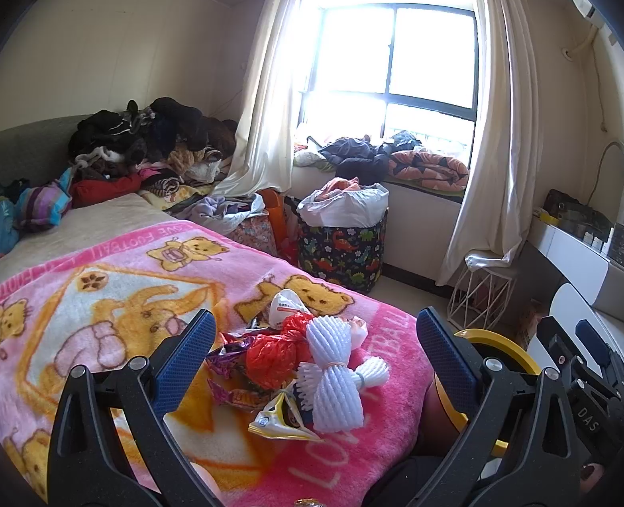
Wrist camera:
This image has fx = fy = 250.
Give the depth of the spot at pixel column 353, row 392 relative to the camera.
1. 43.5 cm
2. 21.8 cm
2

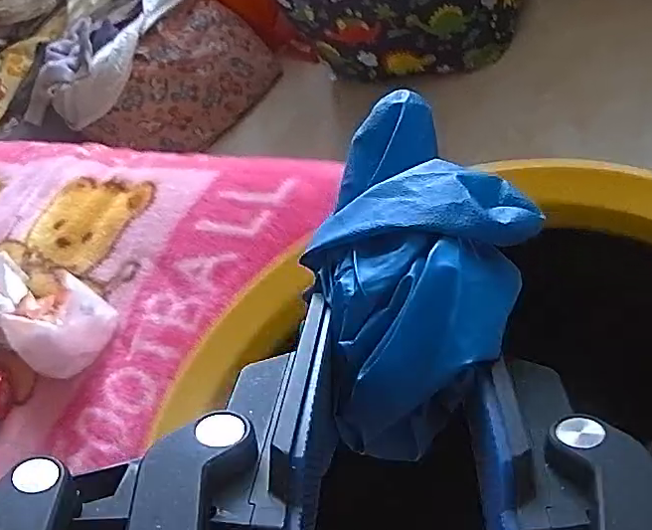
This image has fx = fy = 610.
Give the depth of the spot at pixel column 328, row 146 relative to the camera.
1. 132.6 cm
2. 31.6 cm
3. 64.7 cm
1

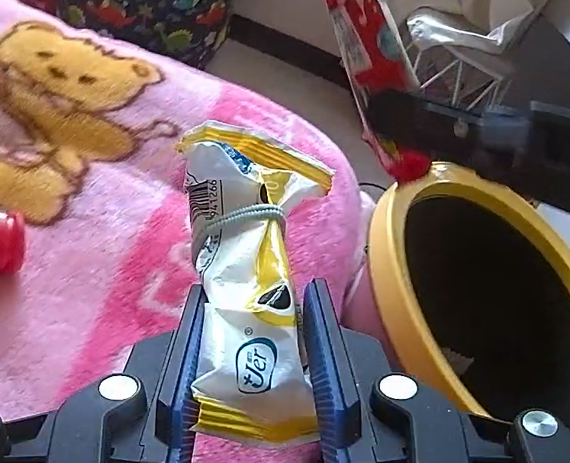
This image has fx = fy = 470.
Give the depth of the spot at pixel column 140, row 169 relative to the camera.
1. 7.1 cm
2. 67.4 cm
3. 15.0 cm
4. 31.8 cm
4

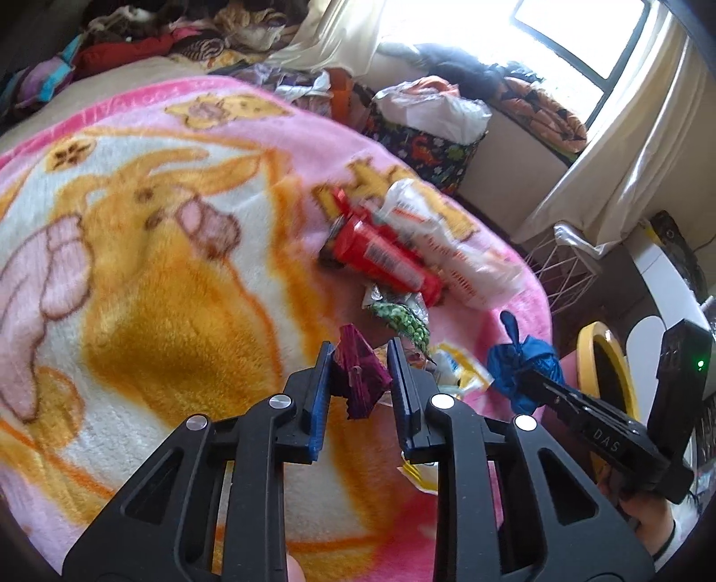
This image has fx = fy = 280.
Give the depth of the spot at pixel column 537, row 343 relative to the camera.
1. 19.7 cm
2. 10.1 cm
1

